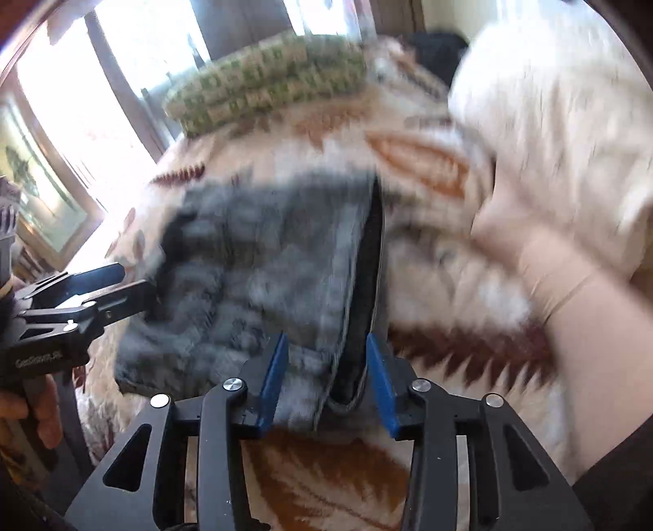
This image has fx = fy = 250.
- Of the spot at pixel (500, 307) and the spot at pixel (443, 120), which lies nearer to the camera?
- the spot at pixel (500, 307)
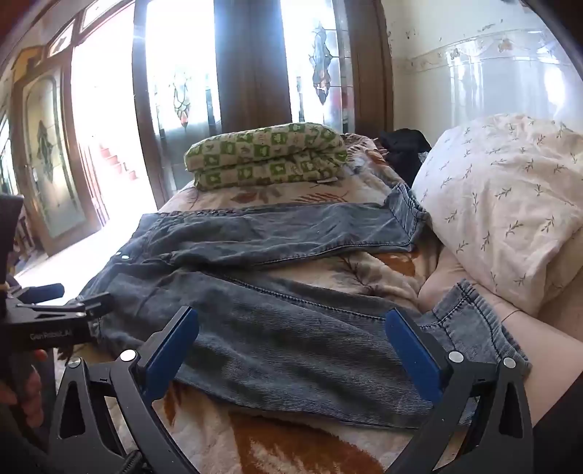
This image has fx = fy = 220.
- Of the spot at pixel (132, 230) and the spot at pixel (285, 102), which lies nearer to the camera?
- the spot at pixel (285, 102)
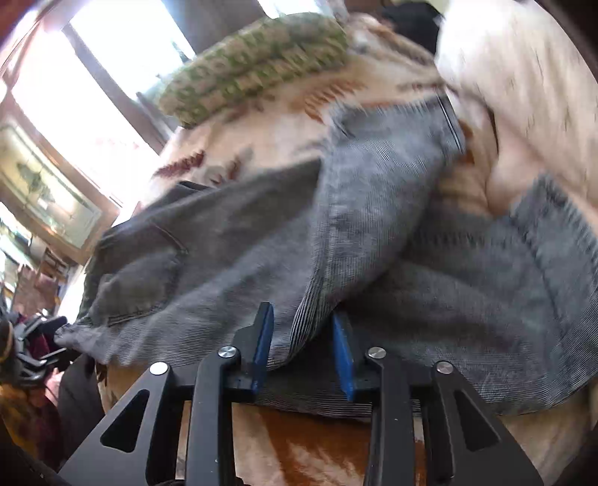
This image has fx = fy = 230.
- Of the spot at pixel (111, 185) and the spot at pixel (304, 251), which lies nearer to the camera?
- the spot at pixel (304, 251)
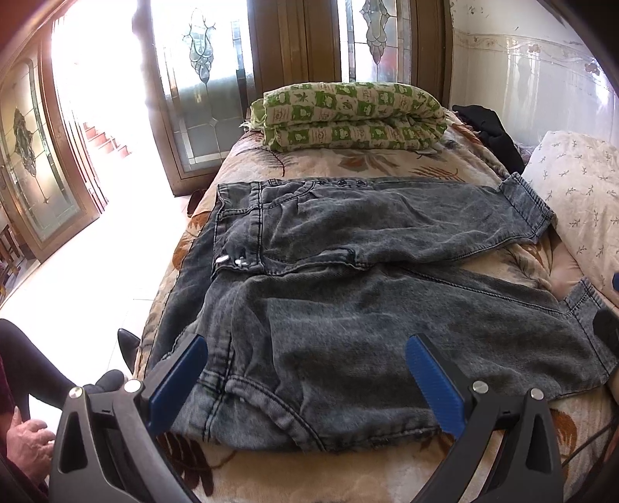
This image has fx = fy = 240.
- Of the spot at pixel (308, 429) and the spot at pixel (249, 146), which lies nearer to the camera?
- the spot at pixel (308, 429)
